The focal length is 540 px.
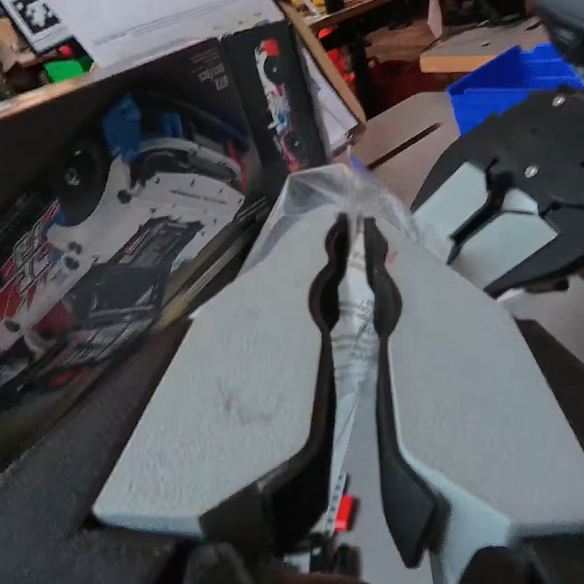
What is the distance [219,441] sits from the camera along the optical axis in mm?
76

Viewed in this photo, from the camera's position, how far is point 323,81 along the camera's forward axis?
77.1 cm

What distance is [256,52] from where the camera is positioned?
0.520m

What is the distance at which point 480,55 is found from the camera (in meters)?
0.943

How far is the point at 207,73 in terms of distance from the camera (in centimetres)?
50.9

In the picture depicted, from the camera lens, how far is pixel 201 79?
1.662ft

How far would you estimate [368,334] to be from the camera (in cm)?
16.2

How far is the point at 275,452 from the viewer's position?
0.074 meters
